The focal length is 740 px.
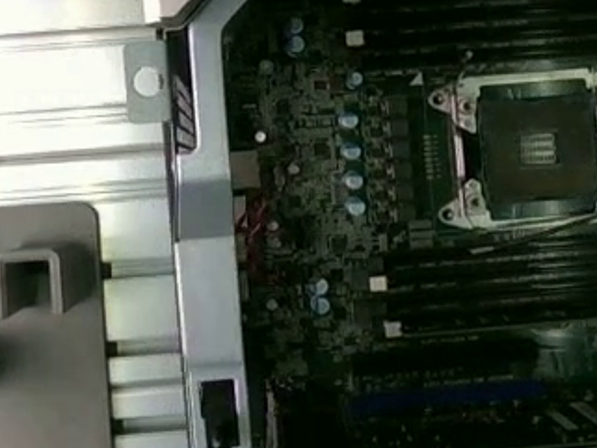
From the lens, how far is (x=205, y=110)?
0.217 metres

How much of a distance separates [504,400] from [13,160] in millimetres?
263

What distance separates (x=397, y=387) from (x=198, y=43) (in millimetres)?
215

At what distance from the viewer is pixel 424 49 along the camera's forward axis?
355 millimetres

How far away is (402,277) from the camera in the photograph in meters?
0.359

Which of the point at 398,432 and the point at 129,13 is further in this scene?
the point at 129,13

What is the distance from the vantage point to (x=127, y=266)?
370 mm

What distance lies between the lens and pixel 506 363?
1.214ft

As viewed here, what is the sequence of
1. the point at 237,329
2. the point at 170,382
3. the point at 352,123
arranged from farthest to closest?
the point at 170,382 → the point at 352,123 → the point at 237,329

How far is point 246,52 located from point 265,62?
0.034 feet

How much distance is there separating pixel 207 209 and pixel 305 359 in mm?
170

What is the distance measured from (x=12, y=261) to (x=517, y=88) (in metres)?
0.251

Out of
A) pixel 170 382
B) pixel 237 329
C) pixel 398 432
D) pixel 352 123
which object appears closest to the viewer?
pixel 237 329

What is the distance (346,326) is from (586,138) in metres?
0.148

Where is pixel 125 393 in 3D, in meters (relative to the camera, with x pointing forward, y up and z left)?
(0.374, -0.085, 0.087)

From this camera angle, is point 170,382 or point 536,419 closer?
point 536,419

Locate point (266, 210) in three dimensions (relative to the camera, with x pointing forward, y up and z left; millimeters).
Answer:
(353, 7, 15)

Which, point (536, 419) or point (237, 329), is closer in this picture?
point (237, 329)

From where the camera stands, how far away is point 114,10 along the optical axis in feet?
1.183

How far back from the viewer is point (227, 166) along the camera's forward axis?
21.9 cm

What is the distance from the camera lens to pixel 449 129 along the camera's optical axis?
359mm

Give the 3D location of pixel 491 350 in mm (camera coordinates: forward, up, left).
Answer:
(369, -61, -93)

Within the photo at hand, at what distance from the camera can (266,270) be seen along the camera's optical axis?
1.160 ft
